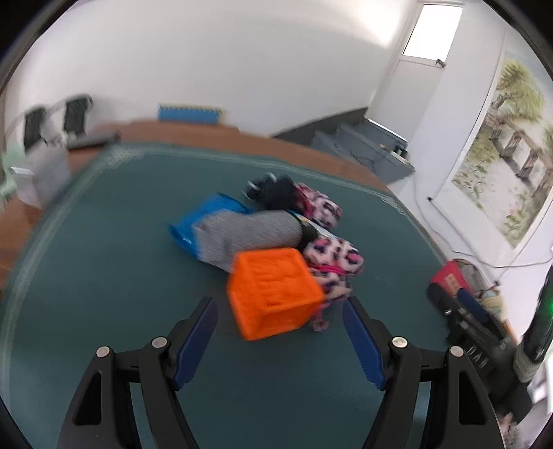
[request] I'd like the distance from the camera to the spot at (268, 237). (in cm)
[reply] 17.6
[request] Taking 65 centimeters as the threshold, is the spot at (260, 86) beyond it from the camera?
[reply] Yes.
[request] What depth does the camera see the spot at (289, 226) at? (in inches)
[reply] 7.5
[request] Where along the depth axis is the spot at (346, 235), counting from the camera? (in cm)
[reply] 32.1
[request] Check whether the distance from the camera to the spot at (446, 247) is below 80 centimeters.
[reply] No.
